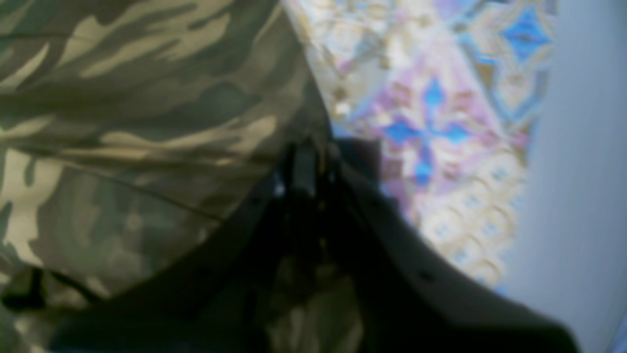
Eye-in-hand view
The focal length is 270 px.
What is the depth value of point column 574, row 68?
Around 188 mm.
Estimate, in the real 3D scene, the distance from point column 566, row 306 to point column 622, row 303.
Around 74 mm.
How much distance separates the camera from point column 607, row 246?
Around 232 mm.
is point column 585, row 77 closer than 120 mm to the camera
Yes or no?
No.
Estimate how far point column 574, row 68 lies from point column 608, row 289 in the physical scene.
Around 205 mm.
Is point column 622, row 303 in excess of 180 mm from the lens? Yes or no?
Yes.
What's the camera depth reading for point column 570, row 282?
Around 226 mm.
